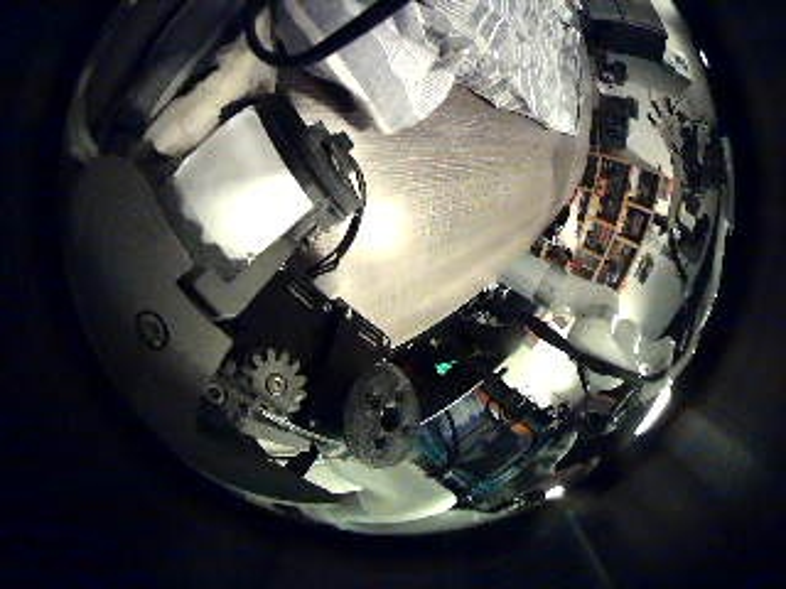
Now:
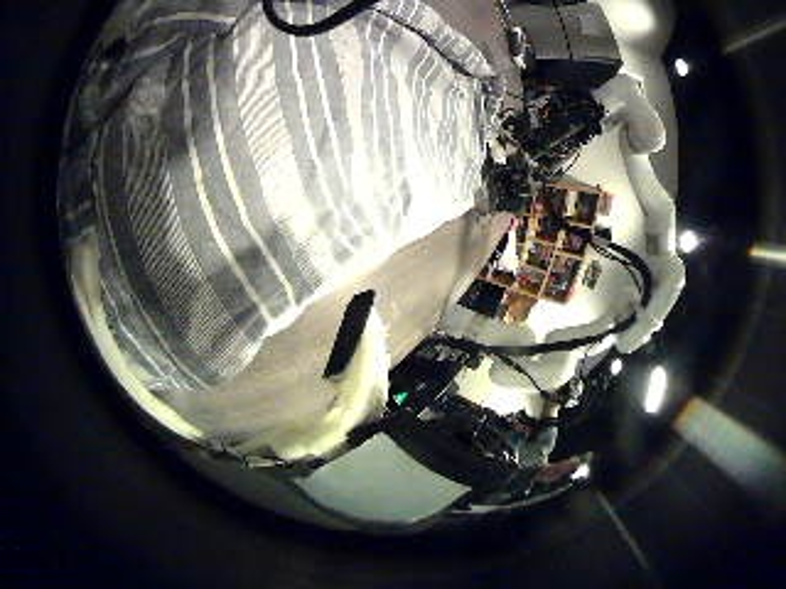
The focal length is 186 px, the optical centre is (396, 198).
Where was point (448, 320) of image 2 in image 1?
[520, 266]
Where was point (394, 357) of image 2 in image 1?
[468, 289]
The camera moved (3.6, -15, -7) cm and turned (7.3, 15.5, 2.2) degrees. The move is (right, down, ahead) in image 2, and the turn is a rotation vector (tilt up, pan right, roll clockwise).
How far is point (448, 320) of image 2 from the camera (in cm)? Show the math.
Same point in image 1: (520, 266)
Lens distortion: too large to triangulate
Depth ≈ 45.7 cm
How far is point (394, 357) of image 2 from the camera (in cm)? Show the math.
Same point in image 1: (468, 289)
Lens distortion: too large to triangulate
Depth ≈ 25.5 cm
